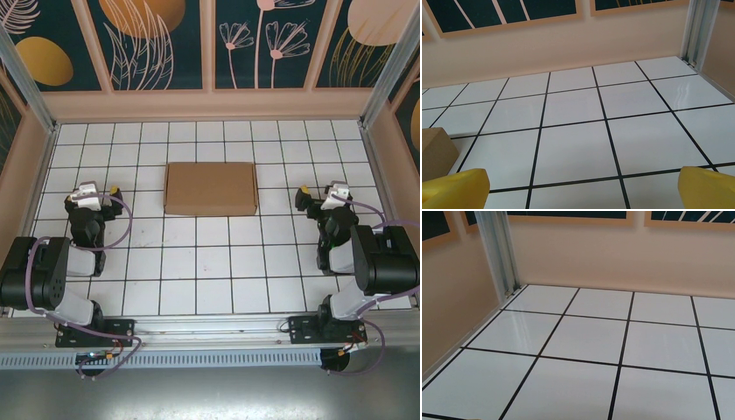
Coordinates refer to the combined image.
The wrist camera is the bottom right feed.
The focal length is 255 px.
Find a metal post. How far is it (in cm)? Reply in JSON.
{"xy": [498, 237], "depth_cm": 45.6}
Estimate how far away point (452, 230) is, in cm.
37.8
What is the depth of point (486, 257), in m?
0.457
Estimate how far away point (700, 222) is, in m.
0.412
